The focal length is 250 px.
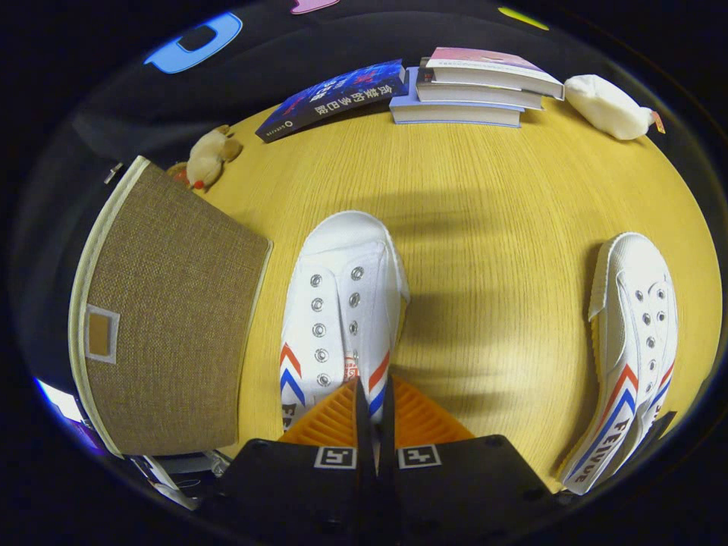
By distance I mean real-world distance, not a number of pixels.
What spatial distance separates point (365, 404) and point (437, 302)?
0.098 metres

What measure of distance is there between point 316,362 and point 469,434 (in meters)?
0.101

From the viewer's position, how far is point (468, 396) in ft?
0.450

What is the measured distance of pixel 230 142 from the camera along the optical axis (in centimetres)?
38.4

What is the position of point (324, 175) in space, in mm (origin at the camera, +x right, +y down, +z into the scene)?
(-50, -137, 281)

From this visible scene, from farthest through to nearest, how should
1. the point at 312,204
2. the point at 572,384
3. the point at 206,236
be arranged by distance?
the point at 312,204, the point at 206,236, the point at 572,384

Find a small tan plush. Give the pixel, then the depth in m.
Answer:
(210, 155), 0.370 m

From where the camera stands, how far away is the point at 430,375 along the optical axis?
0.153 meters

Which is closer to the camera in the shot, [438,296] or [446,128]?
[438,296]

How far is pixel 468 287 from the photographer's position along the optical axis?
16.9cm

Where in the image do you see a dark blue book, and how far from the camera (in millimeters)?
(333, 98), 272 millimeters

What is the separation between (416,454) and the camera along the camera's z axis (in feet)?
0.192

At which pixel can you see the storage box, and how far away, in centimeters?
(174, 318), 14.7 centimeters

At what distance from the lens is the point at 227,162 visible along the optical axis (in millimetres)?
406

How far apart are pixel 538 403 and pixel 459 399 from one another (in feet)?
0.195

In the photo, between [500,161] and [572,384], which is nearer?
[572,384]

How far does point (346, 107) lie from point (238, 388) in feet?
1.405

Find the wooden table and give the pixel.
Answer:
[492, 197]

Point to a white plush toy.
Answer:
(606, 106)

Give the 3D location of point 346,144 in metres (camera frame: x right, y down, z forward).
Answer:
(-0.025, -0.201, 0.297)

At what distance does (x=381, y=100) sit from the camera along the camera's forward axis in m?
0.265

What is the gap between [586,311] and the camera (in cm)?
12.6
